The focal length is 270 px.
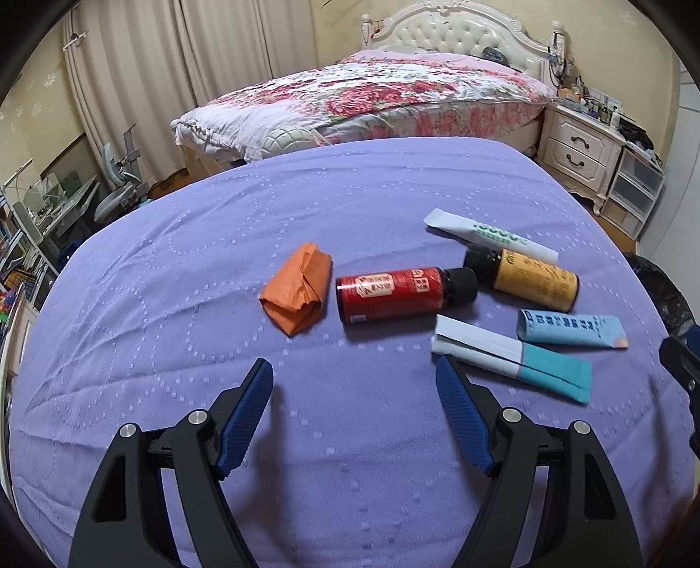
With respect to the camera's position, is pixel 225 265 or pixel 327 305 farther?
pixel 225 265

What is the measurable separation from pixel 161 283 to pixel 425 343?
0.204m

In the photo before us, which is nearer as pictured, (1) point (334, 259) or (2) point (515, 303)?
(2) point (515, 303)

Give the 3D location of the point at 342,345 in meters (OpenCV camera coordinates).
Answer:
(-0.006, 0.026, 0.132)

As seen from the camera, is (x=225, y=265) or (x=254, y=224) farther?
(x=254, y=224)

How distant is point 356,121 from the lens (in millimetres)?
446

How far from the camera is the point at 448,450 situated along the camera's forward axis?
0.094m

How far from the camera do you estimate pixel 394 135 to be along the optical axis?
510 mm

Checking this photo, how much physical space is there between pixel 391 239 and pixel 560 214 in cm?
15.7

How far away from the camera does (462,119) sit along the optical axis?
0.628 meters

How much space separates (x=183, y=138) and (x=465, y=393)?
1629 millimetres

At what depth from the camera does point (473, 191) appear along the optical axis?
20.3 centimetres

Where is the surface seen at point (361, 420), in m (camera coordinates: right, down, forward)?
(0.003, 0.055, 0.108)

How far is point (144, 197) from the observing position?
1570 mm

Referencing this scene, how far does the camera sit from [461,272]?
0.128m

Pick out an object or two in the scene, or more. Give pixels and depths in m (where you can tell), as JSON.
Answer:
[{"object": "red bottle", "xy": [394, 293], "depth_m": 0.124}, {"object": "purple-covered table", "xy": [350, 210], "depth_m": 0.202}, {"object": "purple cloth", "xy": [219, 245], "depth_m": 0.197}, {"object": "curtains", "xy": [145, 88]}]

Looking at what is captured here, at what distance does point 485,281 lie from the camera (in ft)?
0.455

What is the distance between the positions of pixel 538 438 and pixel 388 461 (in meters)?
0.062
